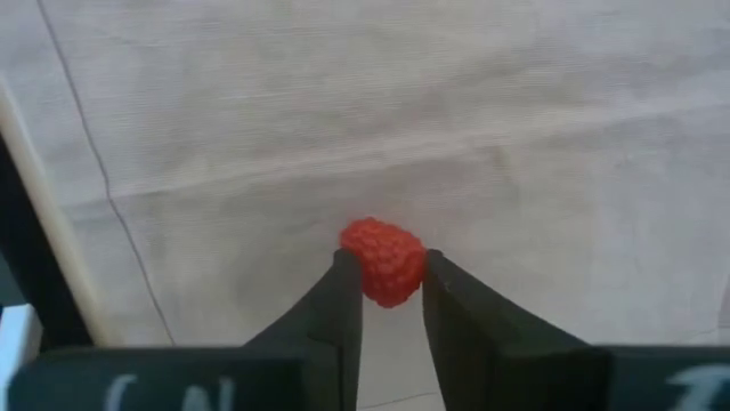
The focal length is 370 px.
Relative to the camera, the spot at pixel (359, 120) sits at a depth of 10.6 cm.
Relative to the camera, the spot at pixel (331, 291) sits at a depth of 7.4 cm.
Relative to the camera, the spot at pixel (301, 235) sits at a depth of 11.5 cm.
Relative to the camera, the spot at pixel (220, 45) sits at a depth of 9.4 cm.
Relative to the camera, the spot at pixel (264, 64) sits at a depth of 9.7 cm.
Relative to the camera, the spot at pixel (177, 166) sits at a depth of 10.2 cm.
